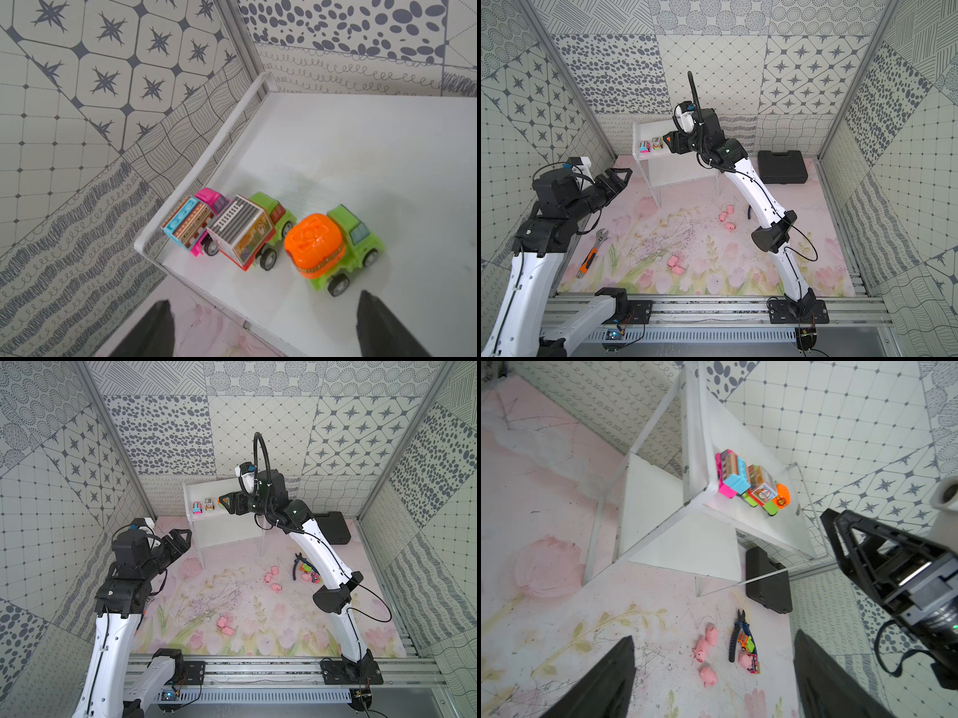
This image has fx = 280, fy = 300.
[request] How far do the arm's fingertips sit from the green box truck at <247, 231>? Use m.
[reply] 0.068 m
[request] Is the arm lined up on the orange drum at <332, 251>, give or take 0.05 m? Write 1 for yes and 0 for no.
[reply] 1
[request] Does the TCP fall short of the orange drum at <332, 251> after 0.09 m along its heading? Write 1 for yes and 0 for no.
[reply] 0
